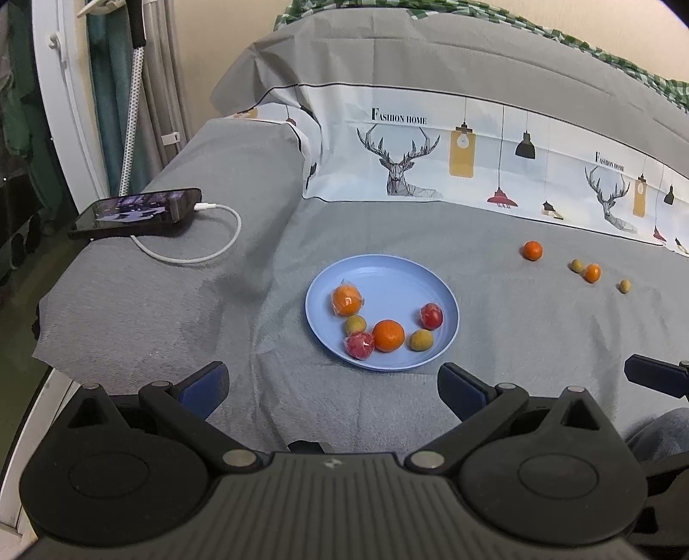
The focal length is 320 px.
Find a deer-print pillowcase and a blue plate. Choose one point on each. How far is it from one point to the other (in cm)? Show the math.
Deer-print pillowcase: at (431, 164), depth ≈ 68.6 cm
Blue plate: at (401, 276), depth ≈ 46.1 cm
Gap across the image ≈ 29.9 cm
Depth gap = 68.6 − 46.1 = 22.5 cm
Straight-line distance = √(gap across the image² + depth gap²) = √(29.9² + 22.5²) = 37.4 cm
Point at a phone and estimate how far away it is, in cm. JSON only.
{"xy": [138, 211], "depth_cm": 28.8}
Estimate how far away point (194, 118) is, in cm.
90.4
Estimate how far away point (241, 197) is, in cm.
36.3
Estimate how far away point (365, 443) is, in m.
0.30
